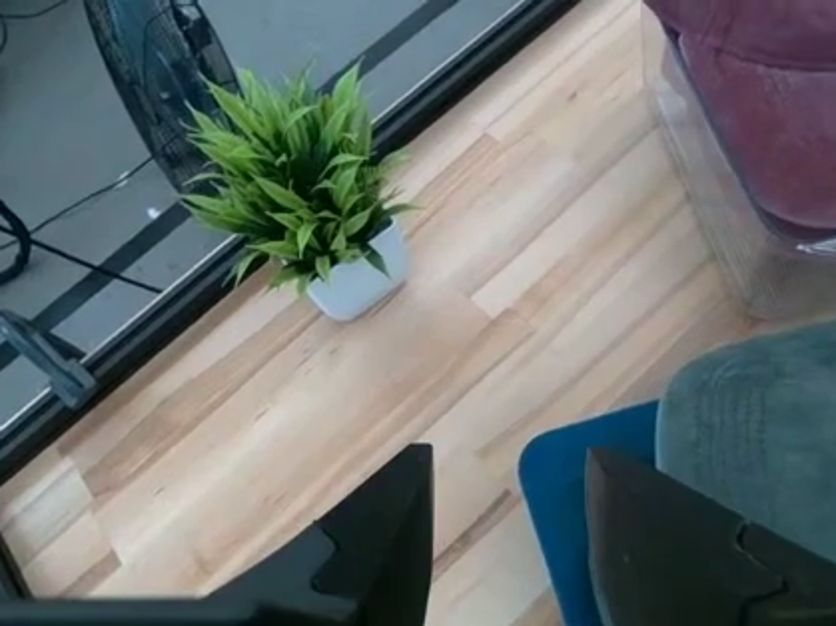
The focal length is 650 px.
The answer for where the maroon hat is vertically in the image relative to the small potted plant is up.
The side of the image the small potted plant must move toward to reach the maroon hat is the right.
